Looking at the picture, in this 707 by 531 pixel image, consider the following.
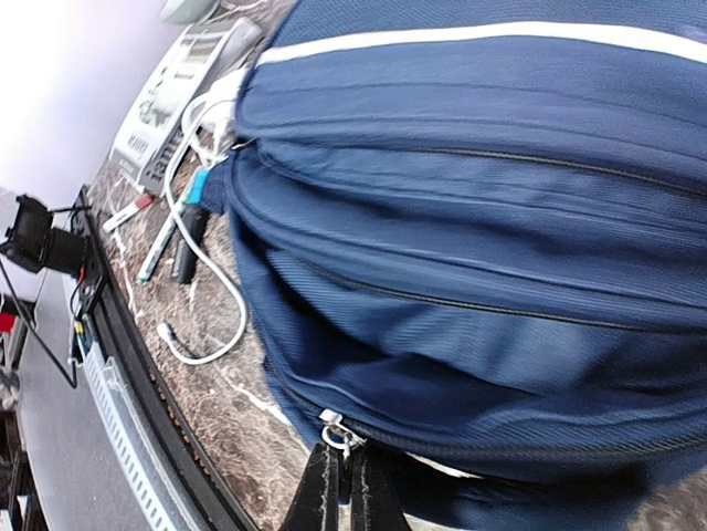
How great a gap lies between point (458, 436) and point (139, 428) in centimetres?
33.6

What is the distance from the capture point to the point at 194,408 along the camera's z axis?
275mm

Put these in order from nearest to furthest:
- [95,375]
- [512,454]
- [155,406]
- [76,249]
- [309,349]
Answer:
[512,454] → [309,349] → [155,406] → [95,375] → [76,249]

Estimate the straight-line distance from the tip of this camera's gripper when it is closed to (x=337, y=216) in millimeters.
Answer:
71

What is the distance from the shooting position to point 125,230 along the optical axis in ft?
1.379

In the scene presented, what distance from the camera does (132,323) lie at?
0.354m

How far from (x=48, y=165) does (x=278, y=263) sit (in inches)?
26.74

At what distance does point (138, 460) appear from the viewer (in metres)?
0.296

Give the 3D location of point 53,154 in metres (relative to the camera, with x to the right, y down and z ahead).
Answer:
(-0.528, -0.203, 0.528)

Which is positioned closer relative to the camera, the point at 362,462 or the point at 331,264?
the point at 362,462

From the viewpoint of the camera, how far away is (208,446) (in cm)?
25.7

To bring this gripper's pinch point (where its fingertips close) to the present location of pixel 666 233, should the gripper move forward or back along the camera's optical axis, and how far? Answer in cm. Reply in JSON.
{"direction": "back", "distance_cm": 2.4}

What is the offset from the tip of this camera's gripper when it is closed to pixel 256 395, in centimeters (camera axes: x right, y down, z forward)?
(-6.0, 3.7, 15.2)

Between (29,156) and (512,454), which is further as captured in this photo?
(29,156)

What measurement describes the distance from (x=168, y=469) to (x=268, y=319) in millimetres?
253

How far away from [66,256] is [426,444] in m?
0.533

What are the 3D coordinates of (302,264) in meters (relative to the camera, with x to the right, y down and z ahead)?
(-0.014, 0.000, 0.124)

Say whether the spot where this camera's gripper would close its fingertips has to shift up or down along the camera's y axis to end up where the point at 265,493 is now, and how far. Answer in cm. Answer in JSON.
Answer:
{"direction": "down", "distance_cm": 10.2}

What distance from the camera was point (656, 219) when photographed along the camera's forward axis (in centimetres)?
7.1

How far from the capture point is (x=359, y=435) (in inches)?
3.27

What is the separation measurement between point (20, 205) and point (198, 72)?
275 mm

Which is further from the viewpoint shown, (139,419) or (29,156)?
(29,156)

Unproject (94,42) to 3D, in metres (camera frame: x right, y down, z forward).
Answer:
(-0.430, -0.385, 0.475)

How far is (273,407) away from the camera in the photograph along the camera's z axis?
0.236 metres

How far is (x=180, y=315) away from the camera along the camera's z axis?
31.2 centimetres

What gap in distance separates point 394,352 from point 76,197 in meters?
0.742

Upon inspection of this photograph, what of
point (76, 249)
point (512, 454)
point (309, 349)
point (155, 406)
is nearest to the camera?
point (512, 454)
